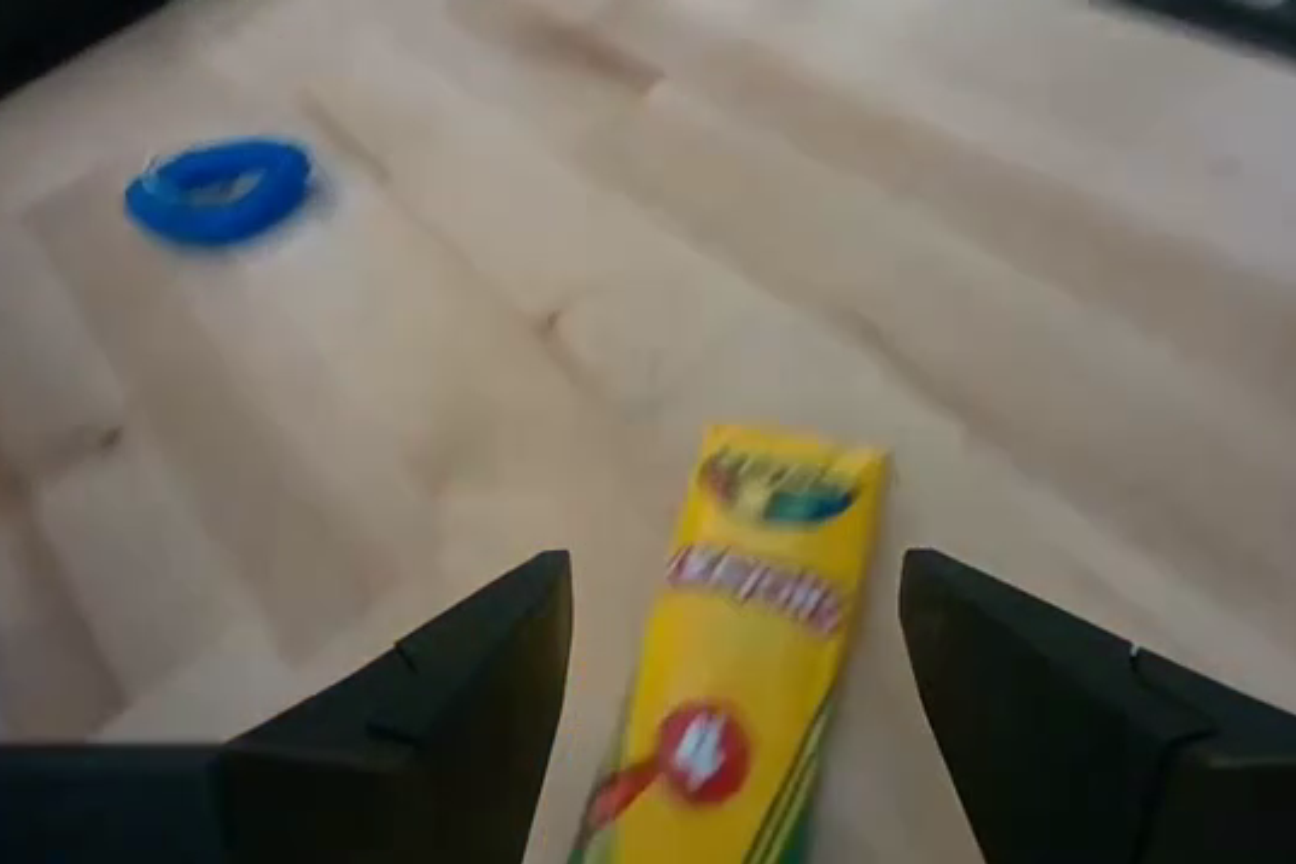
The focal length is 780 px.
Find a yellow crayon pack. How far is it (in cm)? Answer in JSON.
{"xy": [698, 800], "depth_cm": 11.4}
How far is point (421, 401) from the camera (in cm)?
19.1
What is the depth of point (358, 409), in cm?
19.3
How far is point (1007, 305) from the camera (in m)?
0.176
